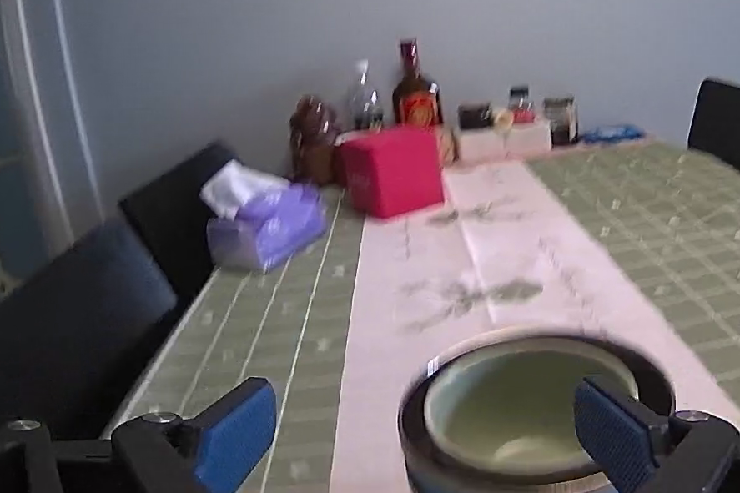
Q: Tell me whether the purple tissue pack at (x=279, y=222) has to head closer to the camera or farther from the camera to reach the green bowl at (x=502, y=403).
a) closer
b) farther
A: a
Q: Which horizontal direction does the green bowl at (x=502, y=403) take toward the red box at (x=390, y=169) in this image, right or left?
a) left
b) right
A: a
Q: In the image, going from the green bowl at (x=502, y=403) to the red box at (x=390, y=169), is the direction up or down?
a) down
b) up
A: b
Q: In terms of width, is the red box at (x=390, y=169) smaller than 400 mm?
a) Yes
b) No
A: a
